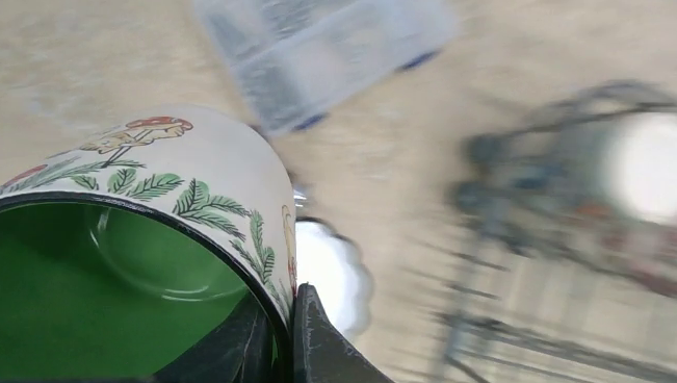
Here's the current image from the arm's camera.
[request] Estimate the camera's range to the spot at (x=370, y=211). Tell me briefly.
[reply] 43.9cm, roughly.
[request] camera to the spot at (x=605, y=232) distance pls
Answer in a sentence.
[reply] The spot at (x=605, y=232) sits about 37.5cm away.
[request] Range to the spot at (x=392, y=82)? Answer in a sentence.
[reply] I'd estimate 44.3cm.
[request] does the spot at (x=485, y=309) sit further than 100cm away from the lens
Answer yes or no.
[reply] no
